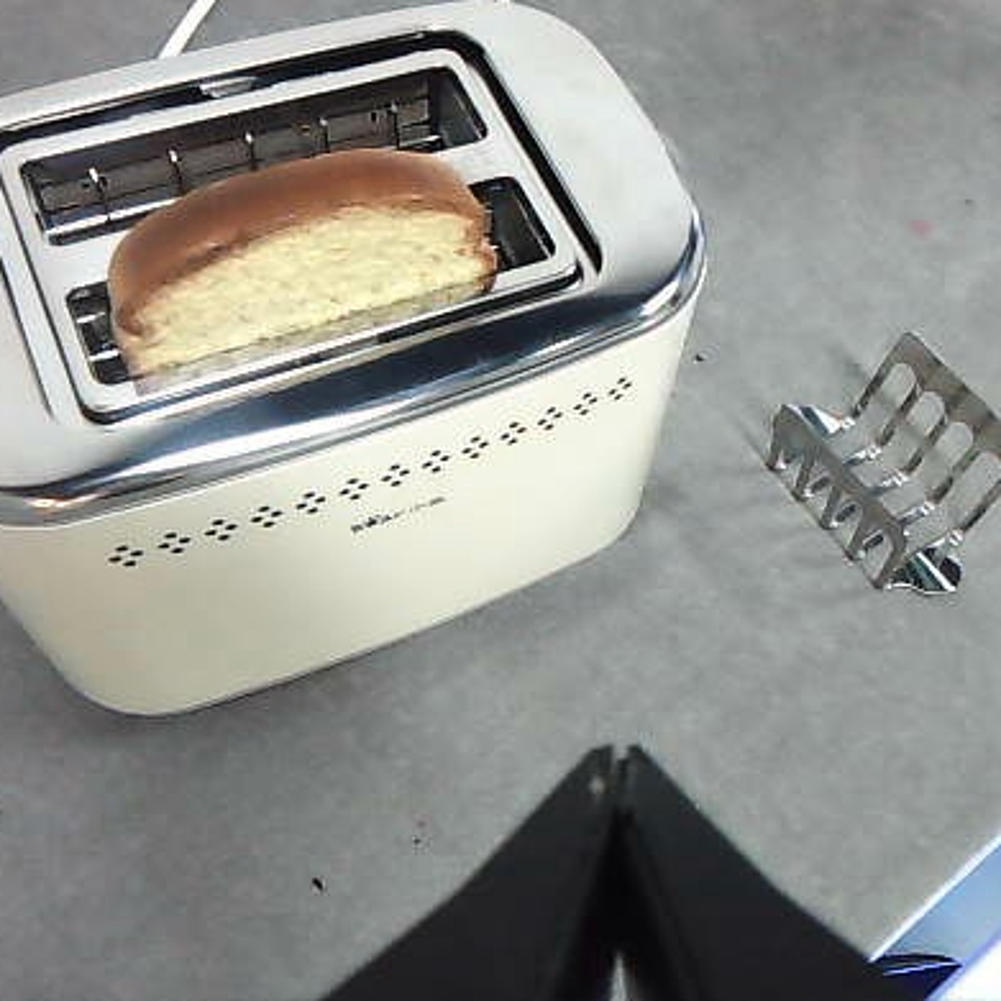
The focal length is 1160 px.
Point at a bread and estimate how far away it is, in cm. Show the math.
Location: (321, 247)
Endpoints: (110, 301), (479, 205)
Apparent span = √((479 − 110)² + (301 − 205)²) = 381 px
Physical span ≈ 10.2 cm
Distance = focal length × physical span / apparent span = 1160 × 10.2 / 381 = 31.1 cm
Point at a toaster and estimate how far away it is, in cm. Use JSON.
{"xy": [200, 536], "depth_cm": 33.5}
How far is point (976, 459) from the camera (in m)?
0.522
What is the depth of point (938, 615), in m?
0.524
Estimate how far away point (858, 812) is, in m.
0.477
